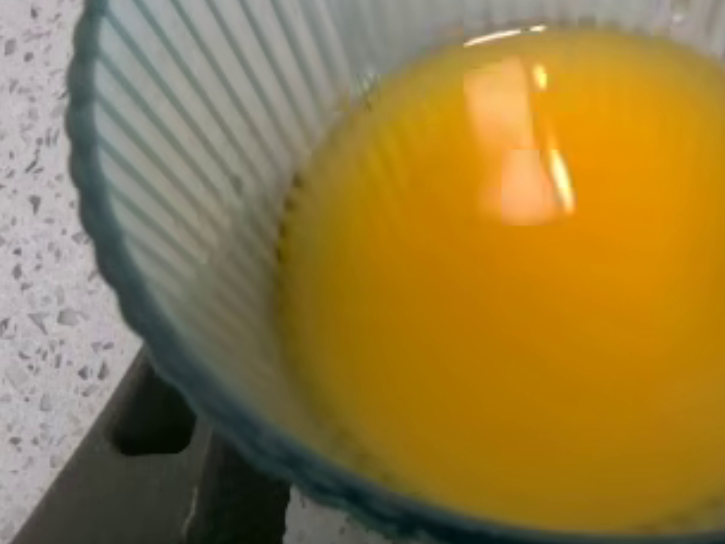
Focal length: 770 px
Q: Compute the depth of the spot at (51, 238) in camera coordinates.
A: Roughly 19.0 centimeters.
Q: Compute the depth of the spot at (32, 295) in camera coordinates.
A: Roughly 18.4 centimeters.
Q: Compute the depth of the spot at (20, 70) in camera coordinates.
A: Roughly 21.3 centimeters.
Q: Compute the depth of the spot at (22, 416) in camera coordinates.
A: Roughly 17.2 centimeters.
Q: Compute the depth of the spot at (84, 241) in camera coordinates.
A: Roughly 18.8 centimeters.
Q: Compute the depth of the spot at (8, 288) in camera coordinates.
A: Roughly 18.6 centimeters.
